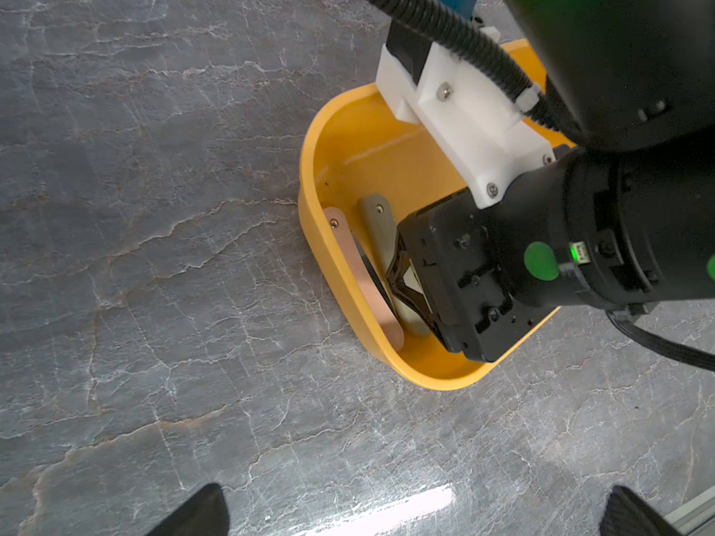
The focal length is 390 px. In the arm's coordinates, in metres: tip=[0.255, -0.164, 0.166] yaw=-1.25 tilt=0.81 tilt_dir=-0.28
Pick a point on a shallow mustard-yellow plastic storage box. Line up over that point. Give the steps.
Shallow mustard-yellow plastic storage box: pixel (368, 153)
Going straight down, the gripper lands at: (271, 420)
Gap right in the picture ≈ 0.054 m
Gap up in the picture ≈ 0.168 m
Picture right, in the arm's axes = (cos(yaw), sin(yaw)) = (cos(-1.25), sin(-1.25)) = (0.315, -0.949)
Picture up, in the arm's axes = (-sin(yaw), cos(yaw)) = (0.949, 0.315)
Move = gap right × picture right + gap up × picture up = 0.054 × (0.315, -0.949) + 0.168 × (0.949, 0.315) = (0.176, 0.002) m
Target = tip + move = (0.255, -0.164) + (0.176, 0.002) = (0.431, -0.162) m
Length of the move = √(0.176² + 0.002²) = 0.176 m
Already lined up (within 0.02 m)? 0.176 ≥ 0.02, so no
